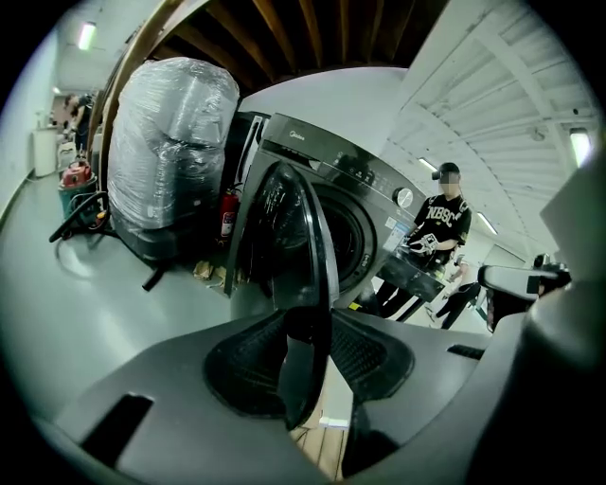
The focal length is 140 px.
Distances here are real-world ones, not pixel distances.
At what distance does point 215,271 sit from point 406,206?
99.3 centimetres

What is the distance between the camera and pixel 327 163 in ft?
1.243

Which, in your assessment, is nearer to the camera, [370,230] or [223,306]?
[370,230]

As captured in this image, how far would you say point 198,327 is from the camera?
50.1 centimetres

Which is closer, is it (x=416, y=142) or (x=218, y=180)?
(x=218, y=180)

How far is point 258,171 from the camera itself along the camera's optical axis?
0.410 m

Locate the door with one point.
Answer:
[294,227]

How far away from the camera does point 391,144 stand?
3.033 m

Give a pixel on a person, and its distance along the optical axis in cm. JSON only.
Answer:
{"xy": [437, 227], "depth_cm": 90.2}

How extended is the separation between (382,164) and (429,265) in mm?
977

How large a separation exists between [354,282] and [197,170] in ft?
3.073

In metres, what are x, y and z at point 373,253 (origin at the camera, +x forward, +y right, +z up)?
(0.493, 0.252, -0.044)

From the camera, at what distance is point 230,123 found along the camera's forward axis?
2.185 ft

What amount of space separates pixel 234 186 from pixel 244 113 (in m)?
0.737

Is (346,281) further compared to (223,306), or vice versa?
(223,306)

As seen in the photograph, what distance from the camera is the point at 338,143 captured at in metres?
0.355

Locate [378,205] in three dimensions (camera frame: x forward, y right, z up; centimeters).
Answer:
(41.6, 23.3, 11.5)

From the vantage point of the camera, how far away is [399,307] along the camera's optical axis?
3.648 ft

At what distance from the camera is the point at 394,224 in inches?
17.39
